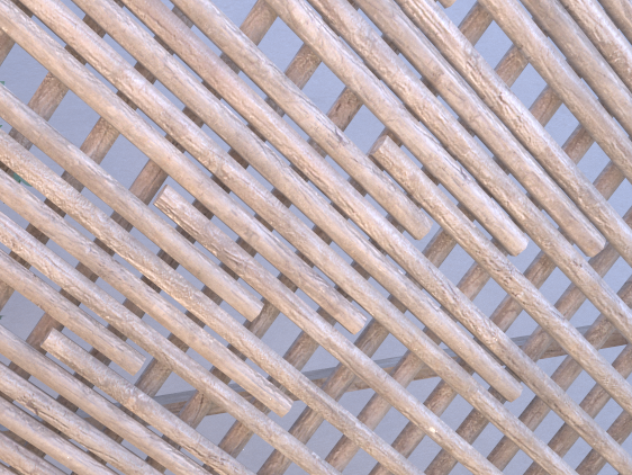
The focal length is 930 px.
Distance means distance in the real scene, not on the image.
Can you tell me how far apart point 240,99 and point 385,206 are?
0.24 metres

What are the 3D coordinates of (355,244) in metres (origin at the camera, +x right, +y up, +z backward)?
(0.06, -0.01, -1.37)

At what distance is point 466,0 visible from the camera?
275 cm

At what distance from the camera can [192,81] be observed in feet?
4.24

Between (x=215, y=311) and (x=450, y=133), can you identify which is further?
(x=450, y=133)

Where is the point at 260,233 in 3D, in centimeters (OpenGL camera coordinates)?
(-7, 0, -132)

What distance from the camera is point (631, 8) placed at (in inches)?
57.9

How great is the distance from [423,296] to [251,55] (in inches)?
15.4

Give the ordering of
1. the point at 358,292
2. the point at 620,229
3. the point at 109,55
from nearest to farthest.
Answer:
the point at 109,55 < the point at 358,292 < the point at 620,229

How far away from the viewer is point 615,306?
150 centimetres

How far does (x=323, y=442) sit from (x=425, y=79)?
156 cm

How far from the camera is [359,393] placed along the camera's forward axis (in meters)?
2.76

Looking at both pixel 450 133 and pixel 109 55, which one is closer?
pixel 109 55

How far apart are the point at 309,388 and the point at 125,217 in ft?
1.12

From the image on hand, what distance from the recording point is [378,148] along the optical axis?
138 centimetres

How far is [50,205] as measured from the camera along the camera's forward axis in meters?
1.30

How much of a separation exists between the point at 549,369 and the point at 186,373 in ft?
5.97

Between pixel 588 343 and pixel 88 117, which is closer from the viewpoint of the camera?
pixel 588 343

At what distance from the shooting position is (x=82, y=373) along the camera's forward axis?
1262mm

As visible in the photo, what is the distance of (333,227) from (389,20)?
26cm

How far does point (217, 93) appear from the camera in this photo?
132 centimetres

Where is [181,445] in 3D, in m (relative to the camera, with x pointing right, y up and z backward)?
(-0.19, -0.28, -1.31)

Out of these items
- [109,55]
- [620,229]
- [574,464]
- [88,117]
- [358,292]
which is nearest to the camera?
[109,55]
